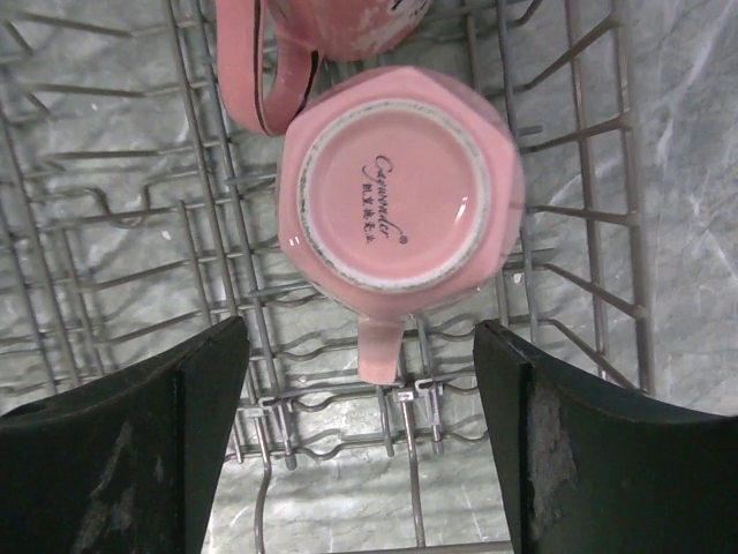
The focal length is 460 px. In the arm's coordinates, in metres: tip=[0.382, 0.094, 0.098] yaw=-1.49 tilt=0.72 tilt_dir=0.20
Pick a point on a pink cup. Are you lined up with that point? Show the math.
Pink cup: at (400, 201)
Where the gripper would land if it went straight down: (368, 324)
Offset right in the image ≈ 0.011 m
Offset up in the image ≈ 0.041 m
Image right, in the arm's axes = (cos(yaw), sin(yaw)) = (cos(-1.49), sin(-1.49)) = (0.081, -0.997)
Image up, in the arm's axes = (-sin(yaw), cos(yaw)) = (0.997, 0.081)
Move = offset right · image right + offset up · image up = 0.011 · (0.081, -0.997) + 0.041 · (0.997, 0.081) = (0.042, -0.008) m
Goal = tip + move = (0.382, 0.094) + (0.042, -0.008) = (0.424, 0.086) m
Distance to move = √(0.042² + (-0.008)²) = 0.043 m
Lined up (within 0.02 m)? 0.043 ≥ 0.02, so no
